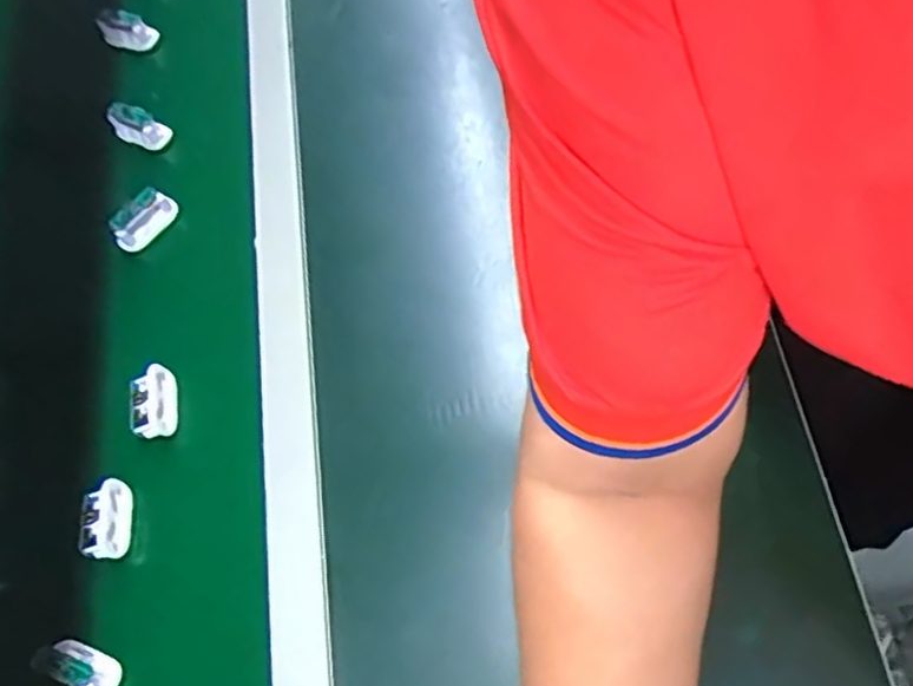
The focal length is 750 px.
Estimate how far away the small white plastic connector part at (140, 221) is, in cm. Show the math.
Opposite edges: (115, 245), (169, 196)
Real size ≈ 6.3 cm
Size in the image = √((169 - 115)² + (245 - 196)²) = 73 px
Depth = focal length × real size / size in the image = 750 × 6.3 / 73 = 64.7 cm
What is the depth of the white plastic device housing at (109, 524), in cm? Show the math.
Opposite edges: (111, 477), (103, 561)
Real size ≈ 6.2 cm
Size in the image = √((111 - 103)² + (561 - 477)²) = 84 px
Depth = focal length × real size / size in the image = 750 × 6.2 / 84 = 55.4 cm
